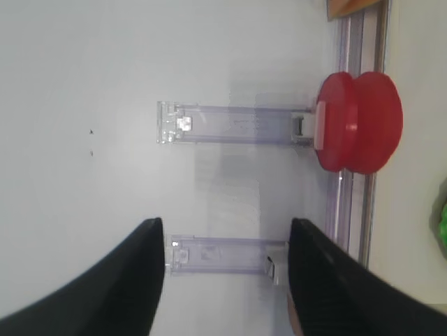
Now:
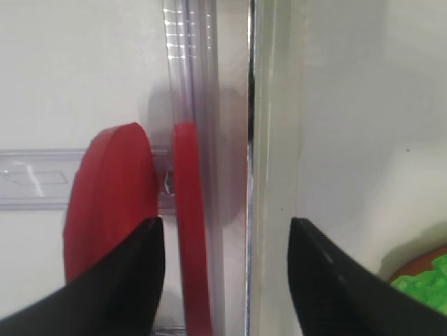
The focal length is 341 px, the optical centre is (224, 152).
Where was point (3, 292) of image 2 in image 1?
[205, 205]
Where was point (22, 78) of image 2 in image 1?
[259, 70]
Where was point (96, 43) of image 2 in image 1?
[299, 55]
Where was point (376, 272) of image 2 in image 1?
[435, 195]
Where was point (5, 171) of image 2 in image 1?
[235, 119]
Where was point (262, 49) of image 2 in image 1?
[376, 62]
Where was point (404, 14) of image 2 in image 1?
[437, 51]
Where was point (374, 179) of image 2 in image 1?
[430, 133]
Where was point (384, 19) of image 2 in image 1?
[429, 52]
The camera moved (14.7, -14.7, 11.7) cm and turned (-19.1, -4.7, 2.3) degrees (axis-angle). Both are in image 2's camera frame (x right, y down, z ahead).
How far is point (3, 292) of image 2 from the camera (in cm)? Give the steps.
Same point in image 1: (205, 205)
Lens distortion: small
With the camera's turn undone = (205, 205) rotated by (19.1, 4.7, -2.3) degrees = (233, 90)
Shift in x = 233 - 3 = 230 px
Pixels from centre = 233 - 224 = 9 px
Depth = (focal length * move right - pixels from centre * move ahead) / shift = (341 * 14.7 - 9 * 11.7) / 230 = (5012.7 - 105.3) / 230 = 4907.4 / 230 = 21.3 cm
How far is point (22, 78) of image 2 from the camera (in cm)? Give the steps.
Same point in image 1: (259, 70)
Lens distortion: small
With the camera's turn undone = (259, 70) rotated by (19.1, 4.7, -2.3) degrees = (289, -71)
Shift in x = 289 - 22 = 267 px
Pixels from centre = 289 - 224 = 65 px
Depth = (focal length * move right - pixels from centre * move ahead) / shift = (341 * 14.7 - 65 * 11.7) / 267 = (5012.7 - 760.5) / 267 = 4252.2 / 267 = 15.9 cm
